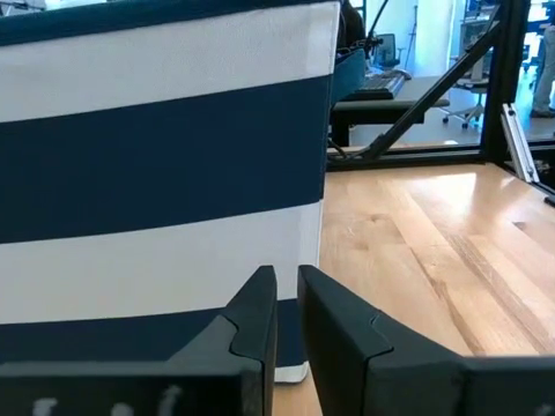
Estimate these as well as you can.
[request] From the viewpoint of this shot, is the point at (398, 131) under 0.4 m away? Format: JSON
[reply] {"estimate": false}
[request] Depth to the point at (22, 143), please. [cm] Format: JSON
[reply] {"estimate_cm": 16.6}
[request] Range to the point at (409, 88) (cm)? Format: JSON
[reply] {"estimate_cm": 115.6}
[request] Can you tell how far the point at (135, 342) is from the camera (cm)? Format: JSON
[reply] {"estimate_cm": 23.4}
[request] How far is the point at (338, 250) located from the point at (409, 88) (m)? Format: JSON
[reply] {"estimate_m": 0.862}
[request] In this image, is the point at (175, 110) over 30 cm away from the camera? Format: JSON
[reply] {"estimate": false}
